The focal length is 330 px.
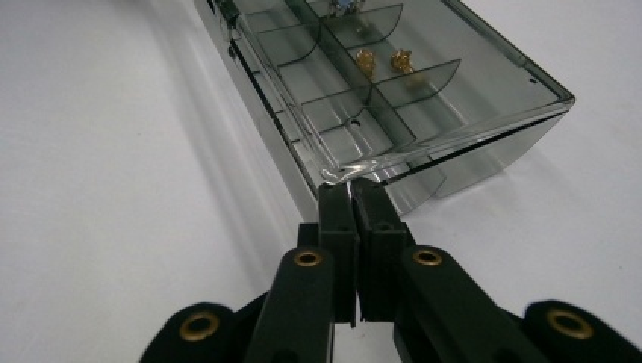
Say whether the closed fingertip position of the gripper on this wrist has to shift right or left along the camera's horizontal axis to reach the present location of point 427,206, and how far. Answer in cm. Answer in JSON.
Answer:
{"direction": "right", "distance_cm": 4.4}

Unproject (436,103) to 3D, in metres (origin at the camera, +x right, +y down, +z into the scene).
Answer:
(0.070, -0.047, 0.199)

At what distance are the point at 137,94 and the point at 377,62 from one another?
0.485ft

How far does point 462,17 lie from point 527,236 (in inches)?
4.68

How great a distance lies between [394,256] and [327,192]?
0.027m

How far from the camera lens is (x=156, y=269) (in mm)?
135

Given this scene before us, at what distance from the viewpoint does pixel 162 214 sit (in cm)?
14.8

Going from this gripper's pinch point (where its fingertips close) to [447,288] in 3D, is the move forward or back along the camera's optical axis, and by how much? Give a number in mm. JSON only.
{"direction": "back", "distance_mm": 53}

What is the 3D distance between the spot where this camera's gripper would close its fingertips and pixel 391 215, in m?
0.034

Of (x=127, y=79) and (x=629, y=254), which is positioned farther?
(x=127, y=79)

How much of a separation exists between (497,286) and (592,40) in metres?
0.239

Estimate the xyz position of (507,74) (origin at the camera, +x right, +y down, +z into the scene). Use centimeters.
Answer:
(9.3, -5.3, 16.3)

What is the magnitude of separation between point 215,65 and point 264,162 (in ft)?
0.264

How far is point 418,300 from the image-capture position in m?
0.060

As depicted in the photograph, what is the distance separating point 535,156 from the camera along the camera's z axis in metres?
0.187

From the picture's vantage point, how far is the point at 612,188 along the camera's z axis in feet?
0.589

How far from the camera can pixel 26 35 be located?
0.667 ft

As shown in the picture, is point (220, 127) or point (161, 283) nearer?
point (161, 283)

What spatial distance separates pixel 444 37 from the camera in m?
0.192

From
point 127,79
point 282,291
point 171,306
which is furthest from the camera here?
point 127,79

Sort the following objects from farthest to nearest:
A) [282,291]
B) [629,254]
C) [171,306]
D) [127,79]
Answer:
[127,79]
[629,254]
[171,306]
[282,291]

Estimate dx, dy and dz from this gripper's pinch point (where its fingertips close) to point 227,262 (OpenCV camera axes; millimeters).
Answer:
(-48, 28, 27)

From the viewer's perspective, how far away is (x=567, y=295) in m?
0.144

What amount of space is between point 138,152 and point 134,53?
79 mm

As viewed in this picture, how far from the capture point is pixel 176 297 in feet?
0.426

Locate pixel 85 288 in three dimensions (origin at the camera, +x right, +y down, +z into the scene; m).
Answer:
(-0.093, 0.042, 0.129)

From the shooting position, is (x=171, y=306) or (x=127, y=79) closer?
(x=171, y=306)
